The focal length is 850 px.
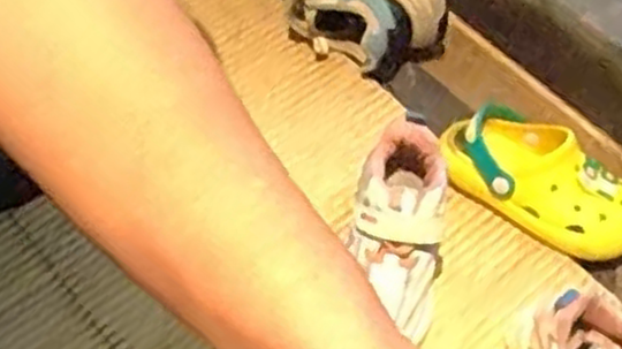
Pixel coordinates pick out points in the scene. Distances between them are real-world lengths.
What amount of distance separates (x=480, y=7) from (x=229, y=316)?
56.4 centimetres

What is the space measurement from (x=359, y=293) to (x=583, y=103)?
521mm

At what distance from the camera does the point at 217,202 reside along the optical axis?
0.299 meters

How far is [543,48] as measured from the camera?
75.6 cm

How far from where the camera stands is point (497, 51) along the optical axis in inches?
31.88

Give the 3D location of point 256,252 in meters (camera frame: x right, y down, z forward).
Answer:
(-0.019, 0.027, 0.297)

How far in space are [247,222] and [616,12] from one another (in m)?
0.495

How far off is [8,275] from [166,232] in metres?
0.410

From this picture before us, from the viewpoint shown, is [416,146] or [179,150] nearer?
[179,150]

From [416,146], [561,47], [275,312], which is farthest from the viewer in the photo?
[561,47]

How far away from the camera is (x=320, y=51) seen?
77.8 centimetres

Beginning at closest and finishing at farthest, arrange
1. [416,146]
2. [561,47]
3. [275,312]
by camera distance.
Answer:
1. [275,312]
2. [416,146]
3. [561,47]

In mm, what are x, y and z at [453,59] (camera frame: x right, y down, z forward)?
(137, -111, 819)

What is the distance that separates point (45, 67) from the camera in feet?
1.002

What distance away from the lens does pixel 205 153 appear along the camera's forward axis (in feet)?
0.979

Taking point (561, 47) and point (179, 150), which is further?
point (561, 47)

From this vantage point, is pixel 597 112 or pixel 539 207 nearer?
pixel 539 207

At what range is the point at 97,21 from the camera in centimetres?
30.1

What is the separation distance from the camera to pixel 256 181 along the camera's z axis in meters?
0.301

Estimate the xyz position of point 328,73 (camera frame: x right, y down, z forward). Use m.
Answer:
(0.016, -0.092, 0.777)

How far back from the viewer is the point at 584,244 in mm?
659

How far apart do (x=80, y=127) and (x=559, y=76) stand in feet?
1.822

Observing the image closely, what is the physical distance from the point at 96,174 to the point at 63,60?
0.042 meters
